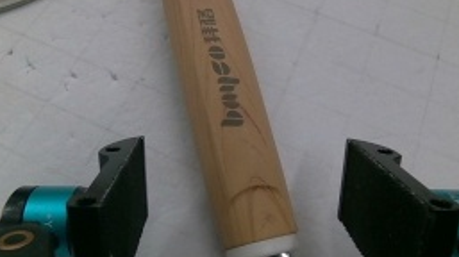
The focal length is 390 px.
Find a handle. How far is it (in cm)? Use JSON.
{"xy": [245, 181], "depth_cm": 10.4}
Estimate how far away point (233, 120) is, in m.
0.109
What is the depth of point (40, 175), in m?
0.121
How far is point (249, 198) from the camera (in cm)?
10.3
